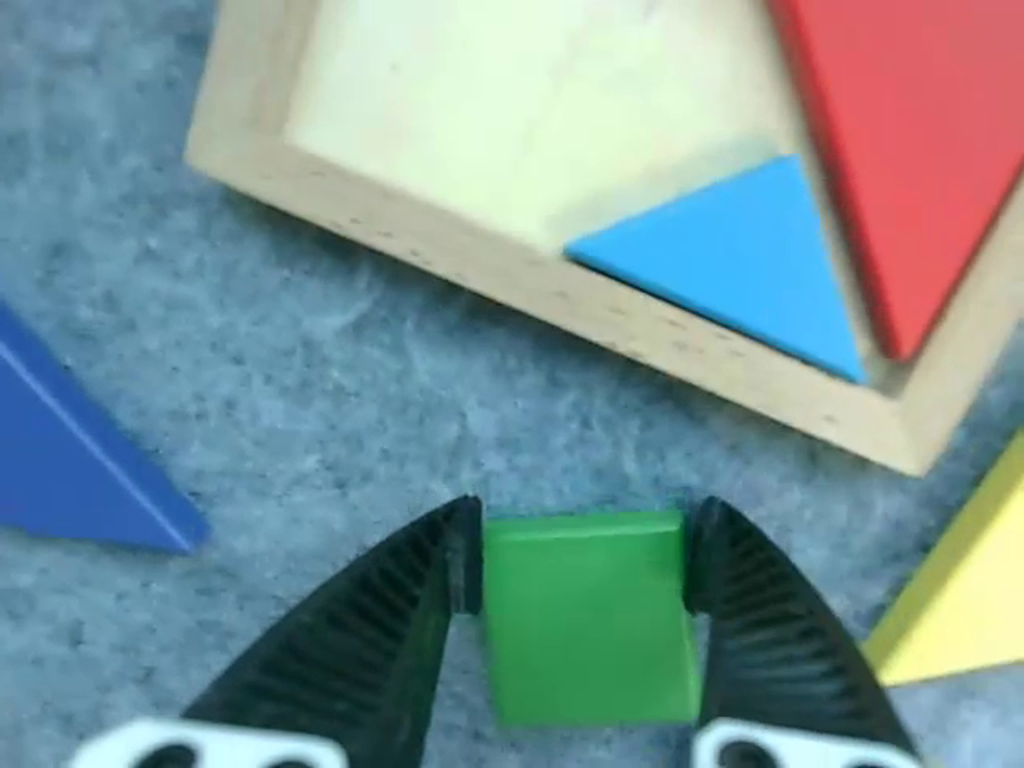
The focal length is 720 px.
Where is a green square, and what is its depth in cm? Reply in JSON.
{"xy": [584, 615], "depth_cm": 11.5}
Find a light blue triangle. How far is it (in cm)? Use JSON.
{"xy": [728, 258], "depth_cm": 10.1}
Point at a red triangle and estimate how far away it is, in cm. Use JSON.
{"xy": [912, 130], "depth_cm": 9.5}
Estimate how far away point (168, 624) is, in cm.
13.6
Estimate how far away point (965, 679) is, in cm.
12.2
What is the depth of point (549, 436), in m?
0.12
